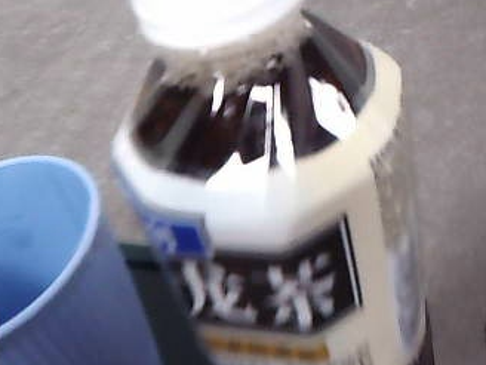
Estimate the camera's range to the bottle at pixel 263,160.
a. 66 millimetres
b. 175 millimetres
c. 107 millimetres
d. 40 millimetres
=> c.
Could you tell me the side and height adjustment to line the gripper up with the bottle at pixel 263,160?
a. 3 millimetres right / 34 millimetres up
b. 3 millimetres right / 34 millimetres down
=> a.
